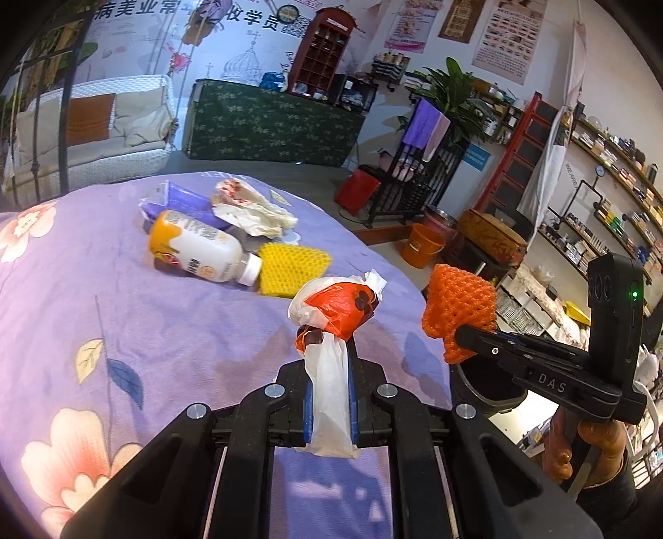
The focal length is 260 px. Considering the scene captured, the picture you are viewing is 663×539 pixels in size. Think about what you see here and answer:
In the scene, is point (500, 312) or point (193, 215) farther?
point (500, 312)

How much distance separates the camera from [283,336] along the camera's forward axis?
246 millimetres

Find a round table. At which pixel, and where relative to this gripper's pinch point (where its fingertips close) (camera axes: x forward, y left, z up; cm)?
[124,315], offset (6.4, 21.3, -0.3)

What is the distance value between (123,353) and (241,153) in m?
2.340

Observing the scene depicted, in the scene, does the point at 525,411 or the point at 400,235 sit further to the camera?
the point at 400,235

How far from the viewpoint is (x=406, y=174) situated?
5.473 feet

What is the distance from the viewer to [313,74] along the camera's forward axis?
7.044 ft

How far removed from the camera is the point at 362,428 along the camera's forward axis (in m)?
0.066

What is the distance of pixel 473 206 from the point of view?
2.079 meters

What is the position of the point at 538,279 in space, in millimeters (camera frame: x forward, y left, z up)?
(1637, -1741, -5)

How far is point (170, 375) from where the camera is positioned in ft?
0.563

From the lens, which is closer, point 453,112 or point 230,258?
point 230,258

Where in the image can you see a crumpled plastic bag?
(336, 309)

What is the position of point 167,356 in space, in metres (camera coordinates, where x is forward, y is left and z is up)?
(0.185, 0.147, -0.070)

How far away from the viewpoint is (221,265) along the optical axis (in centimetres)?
27.0

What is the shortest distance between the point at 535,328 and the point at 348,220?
5.731 feet

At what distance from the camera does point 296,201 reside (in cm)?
48.8

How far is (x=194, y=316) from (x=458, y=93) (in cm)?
243.8

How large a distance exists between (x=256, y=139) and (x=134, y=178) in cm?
138.3
